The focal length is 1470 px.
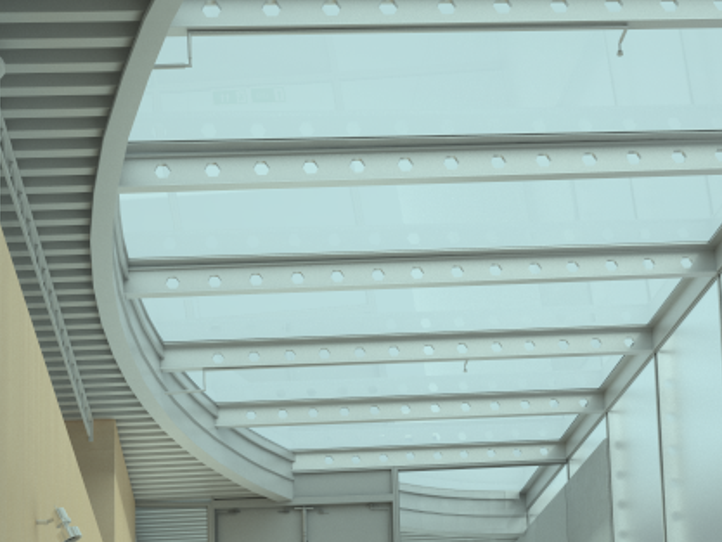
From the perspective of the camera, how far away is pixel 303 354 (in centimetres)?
1301

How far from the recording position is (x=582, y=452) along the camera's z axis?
1580cm

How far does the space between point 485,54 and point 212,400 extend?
6.18 metres

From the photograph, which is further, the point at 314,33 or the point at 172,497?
the point at 172,497

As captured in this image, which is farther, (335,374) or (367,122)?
(335,374)

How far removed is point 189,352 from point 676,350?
4117mm

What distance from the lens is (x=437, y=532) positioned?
629 inches

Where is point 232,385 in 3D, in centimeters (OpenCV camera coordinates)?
(-119, 104, 1401)

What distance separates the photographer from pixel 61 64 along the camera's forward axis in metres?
7.85

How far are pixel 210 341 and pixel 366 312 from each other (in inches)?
54.1

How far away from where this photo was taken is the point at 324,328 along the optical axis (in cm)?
1282

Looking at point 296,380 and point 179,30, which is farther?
point 296,380

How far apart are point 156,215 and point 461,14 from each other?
310 cm

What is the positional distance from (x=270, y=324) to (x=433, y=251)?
71.4 inches

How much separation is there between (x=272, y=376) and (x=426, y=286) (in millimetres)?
2796

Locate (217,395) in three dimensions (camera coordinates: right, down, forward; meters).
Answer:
(-1.36, 1.16, 14.26)

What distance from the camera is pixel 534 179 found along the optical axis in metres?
10.0

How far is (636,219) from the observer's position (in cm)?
1129

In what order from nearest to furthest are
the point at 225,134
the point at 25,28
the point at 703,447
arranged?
the point at 25,28
the point at 225,134
the point at 703,447

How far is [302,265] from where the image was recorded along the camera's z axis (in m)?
11.5

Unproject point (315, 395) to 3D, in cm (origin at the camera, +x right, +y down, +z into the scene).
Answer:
(-44, 117, 1447)

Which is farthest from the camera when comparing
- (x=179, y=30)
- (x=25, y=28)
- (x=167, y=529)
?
(x=167, y=529)

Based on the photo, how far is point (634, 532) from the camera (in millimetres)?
13606
